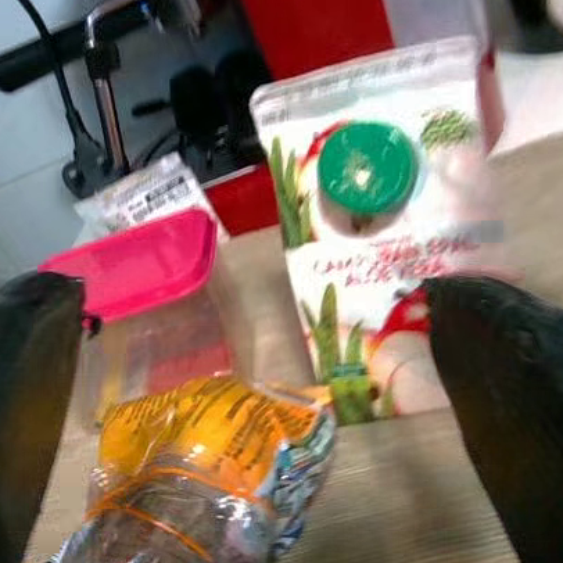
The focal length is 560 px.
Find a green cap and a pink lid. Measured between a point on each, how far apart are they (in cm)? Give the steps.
Green cap: at (368, 160), depth ≈ 17.2 cm
Pink lid: at (151, 264), depth ≈ 23.0 cm
Difference across the image ≈ 8.1 cm
Depth difference = 23.0 - 17.2 = 5.8 cm
Straight-line distance = √(difference across the image² + depth difference²) = √(8.1² + 5.8²) = 10.0 cm
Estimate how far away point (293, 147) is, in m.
0.18
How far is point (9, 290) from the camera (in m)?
0.09
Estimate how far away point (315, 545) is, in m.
0.17
